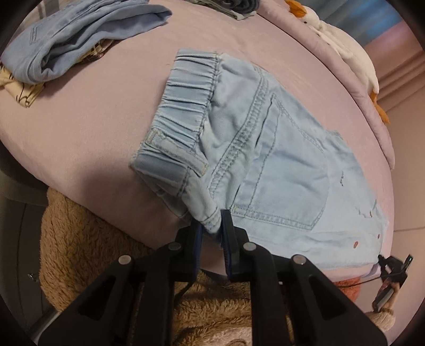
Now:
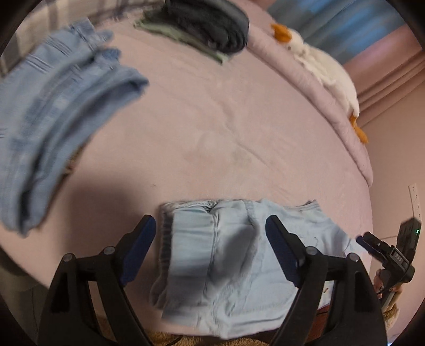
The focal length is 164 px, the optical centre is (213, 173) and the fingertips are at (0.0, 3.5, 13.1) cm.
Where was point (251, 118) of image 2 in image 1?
[263, 52]
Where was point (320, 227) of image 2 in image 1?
[344, 162]
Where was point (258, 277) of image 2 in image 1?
[270, 160]
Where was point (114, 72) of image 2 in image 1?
[145, 3]
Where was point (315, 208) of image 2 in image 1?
[336, 135]
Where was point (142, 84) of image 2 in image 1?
[166, 16]
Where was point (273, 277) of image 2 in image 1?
[294, 171]
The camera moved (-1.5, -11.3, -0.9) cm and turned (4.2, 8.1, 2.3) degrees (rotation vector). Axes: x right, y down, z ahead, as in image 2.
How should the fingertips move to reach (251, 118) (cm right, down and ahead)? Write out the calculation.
Same point in image 1: (263, 52)
Lens distortion: too large to triangulate
Estimated depth ≈ 26.4 cm
Right of the camera ≈ 6.5 cm
Down from the camera ≈ -9.5 cm
Offset = (right, down, depth) - fingertips = (6.5, -9.5, 26.4) - (0.0, 3.5, 13.1) = (6.5, -13.0, 13.3) cm
Would closing now pinch that exact spot? no
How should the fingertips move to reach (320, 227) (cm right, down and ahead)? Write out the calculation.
Same point in image 1: (344, 162)
Lens distortion: too large to triangulate
Estimated depth ≈ 24.7 cm
Right of the camera ≈ 20.3 cm
Down from the camera ≈ 10.2 cm
Offset = (right, down, depth) - fingertips = (20.3, 10.2, 24.7) - (0.0, 3.5, 13.1) = (20.3, 6.7, 11.6) cm
Would closing now pinch that exact spot? no
